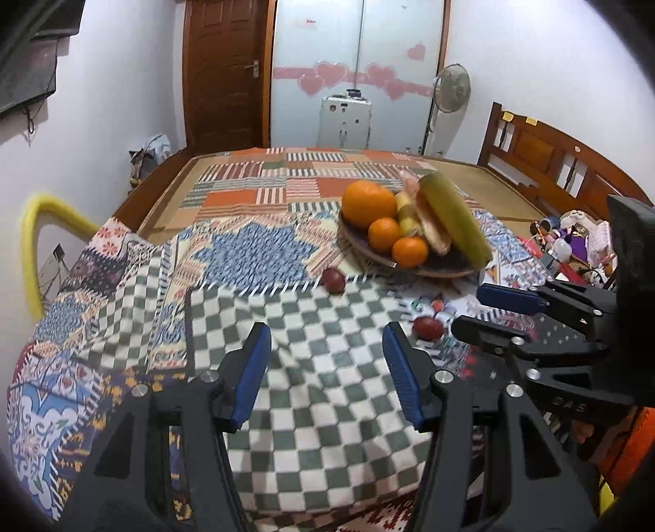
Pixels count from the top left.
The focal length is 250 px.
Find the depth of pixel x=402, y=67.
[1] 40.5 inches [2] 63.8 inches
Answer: 2
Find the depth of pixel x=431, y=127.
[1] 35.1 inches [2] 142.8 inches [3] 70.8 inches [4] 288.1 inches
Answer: 3
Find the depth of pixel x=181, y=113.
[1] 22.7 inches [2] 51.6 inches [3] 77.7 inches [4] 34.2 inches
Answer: 3
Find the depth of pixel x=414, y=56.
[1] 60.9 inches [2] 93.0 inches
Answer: 1
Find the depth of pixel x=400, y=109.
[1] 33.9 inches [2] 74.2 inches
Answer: 2
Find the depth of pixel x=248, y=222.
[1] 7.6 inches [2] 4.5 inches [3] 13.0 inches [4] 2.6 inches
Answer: 3
